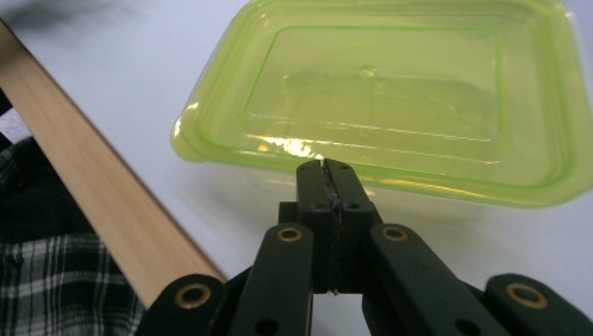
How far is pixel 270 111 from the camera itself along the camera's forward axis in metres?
0.203

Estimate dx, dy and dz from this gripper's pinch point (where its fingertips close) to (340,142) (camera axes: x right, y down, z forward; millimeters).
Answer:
(18, -22, 71)

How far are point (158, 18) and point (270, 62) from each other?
0.131 m

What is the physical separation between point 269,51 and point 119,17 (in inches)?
6.63

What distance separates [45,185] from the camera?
301mm

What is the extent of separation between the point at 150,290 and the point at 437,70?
216mm

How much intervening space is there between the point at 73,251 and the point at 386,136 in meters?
0.270

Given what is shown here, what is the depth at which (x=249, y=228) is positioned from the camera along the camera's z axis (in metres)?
0.167

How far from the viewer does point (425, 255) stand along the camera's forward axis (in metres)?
0.064

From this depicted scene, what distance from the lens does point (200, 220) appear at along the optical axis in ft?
0.569

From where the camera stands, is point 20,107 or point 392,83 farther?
point 20,107

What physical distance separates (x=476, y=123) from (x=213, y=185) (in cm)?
15.7

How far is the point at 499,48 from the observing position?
0.194 metres

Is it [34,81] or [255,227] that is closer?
[255,227]

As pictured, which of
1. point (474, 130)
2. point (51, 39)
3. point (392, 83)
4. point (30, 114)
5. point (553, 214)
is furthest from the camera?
point (51, 39)

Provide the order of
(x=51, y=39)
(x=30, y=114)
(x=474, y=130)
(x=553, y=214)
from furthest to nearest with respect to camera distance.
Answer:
(x=51, y=39)
(x=30, y=114)
(x=474, y=130)
(x=553, y=214)

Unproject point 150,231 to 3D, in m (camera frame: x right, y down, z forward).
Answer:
(-0.087, 0.038, 0.181)

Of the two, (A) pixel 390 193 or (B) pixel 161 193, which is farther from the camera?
(B) pixel 161 193

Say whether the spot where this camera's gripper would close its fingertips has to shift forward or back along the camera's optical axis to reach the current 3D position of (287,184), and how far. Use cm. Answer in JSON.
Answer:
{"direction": "forward", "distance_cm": 6.4}

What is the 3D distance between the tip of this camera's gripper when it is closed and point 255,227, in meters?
0.068

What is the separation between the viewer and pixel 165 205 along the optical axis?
182mm

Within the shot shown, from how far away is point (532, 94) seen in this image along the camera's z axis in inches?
6.90

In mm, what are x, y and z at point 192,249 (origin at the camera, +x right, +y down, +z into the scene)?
(-58, 46, 170)

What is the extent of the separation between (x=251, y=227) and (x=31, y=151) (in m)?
0.290

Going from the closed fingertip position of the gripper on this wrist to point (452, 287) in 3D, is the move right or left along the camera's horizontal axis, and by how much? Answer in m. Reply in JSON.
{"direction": "right", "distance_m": 0.019}

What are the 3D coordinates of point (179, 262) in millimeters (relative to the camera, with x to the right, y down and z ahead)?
(-65, 53, 169)

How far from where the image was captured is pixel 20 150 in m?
0.308
